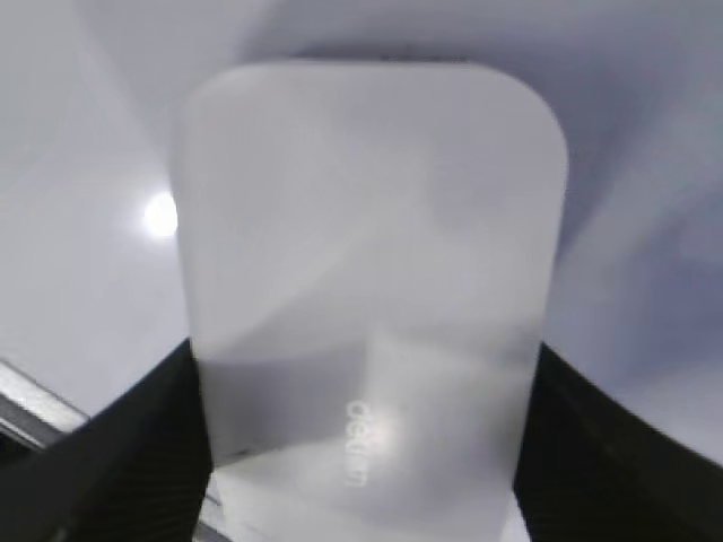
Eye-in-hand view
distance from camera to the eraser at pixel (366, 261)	8.9 cm.
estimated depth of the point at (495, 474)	10.5 cm.
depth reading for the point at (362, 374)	9.7 cm.
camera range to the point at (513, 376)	9.6 cm.
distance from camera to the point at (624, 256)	11.6 cm.
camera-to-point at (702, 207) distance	10.8 cm.
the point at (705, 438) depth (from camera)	14.3 cm.
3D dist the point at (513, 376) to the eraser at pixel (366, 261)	3.3 cm.
